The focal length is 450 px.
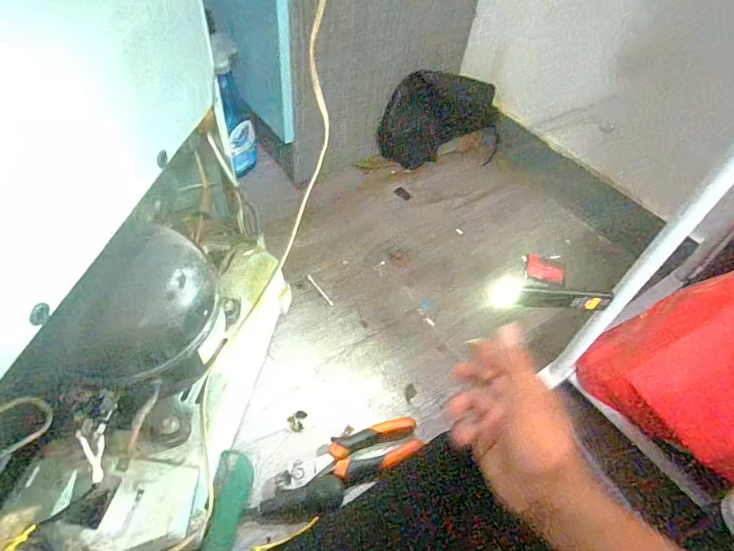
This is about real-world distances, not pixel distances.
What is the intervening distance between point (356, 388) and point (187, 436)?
0.231 meters

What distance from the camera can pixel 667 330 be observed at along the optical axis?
528mm

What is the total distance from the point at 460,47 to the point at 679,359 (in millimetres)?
727

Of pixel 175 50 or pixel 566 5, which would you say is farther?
pixel 566 5

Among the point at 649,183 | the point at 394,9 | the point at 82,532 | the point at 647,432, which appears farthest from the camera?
the point at 394,9

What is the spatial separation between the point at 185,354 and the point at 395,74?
0.716 meters

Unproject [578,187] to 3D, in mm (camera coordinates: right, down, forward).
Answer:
(397, -164, 852)

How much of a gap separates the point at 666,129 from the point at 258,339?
27.70 inches

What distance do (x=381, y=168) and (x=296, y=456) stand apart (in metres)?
0.613

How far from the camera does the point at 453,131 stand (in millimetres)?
947

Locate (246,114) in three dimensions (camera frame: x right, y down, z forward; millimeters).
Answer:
(-229, -305, 862)

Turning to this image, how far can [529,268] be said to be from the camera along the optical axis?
0.805 meters

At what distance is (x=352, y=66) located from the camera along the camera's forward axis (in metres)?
0.904

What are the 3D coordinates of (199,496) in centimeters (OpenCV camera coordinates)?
(-17.9, 23.6, 48.5)

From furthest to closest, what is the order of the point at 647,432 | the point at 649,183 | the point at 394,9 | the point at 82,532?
the point at 394,9
the point at 649,183
the point at 647,432
the point at 82,532

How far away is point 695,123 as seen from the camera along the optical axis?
0.664 meters

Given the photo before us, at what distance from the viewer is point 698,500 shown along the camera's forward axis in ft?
1.625

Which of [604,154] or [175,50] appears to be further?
[604,154]

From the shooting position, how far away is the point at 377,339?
0.692 meters

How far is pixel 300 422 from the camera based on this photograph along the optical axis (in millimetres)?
601

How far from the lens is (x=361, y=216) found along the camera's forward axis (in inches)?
34.38

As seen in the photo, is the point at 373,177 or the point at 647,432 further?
the point at 373,177

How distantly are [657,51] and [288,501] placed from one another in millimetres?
821
